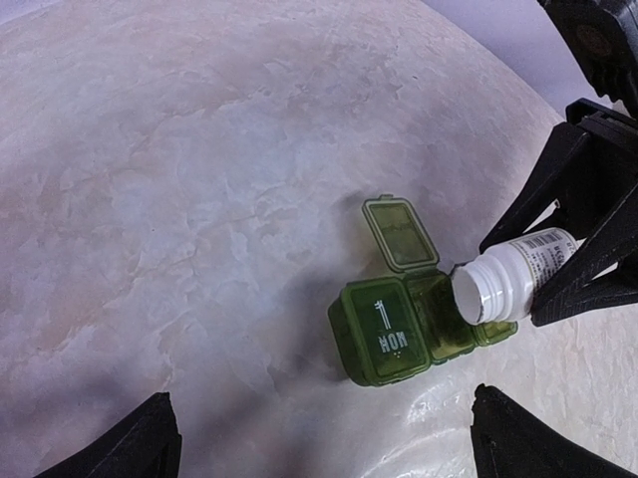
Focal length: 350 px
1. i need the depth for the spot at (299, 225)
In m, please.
Maybe 0.167 metres.
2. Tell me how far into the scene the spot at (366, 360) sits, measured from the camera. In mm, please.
118 millimetres or so.
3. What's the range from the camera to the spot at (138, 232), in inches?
Roughly 5.4 inches.
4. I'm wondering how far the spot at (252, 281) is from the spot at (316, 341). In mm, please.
36 millimetres
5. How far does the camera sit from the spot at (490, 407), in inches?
Roughly 3.2 inches.
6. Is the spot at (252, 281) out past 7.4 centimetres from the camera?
yes
